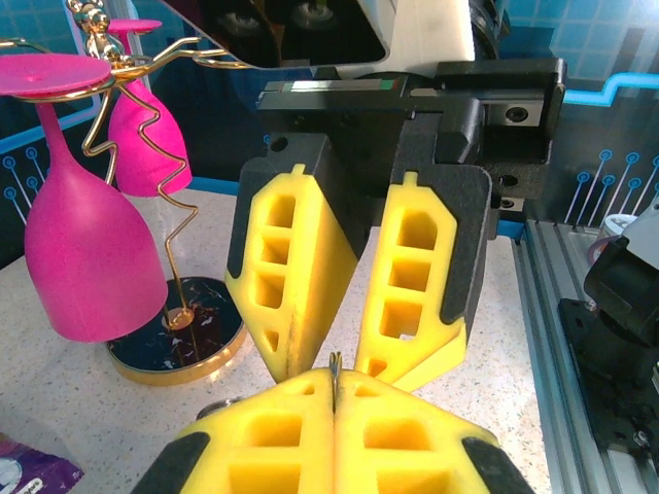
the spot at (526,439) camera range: 14.3 in.
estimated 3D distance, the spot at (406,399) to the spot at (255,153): 29.2 in.
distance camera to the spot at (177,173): 16.1 in.
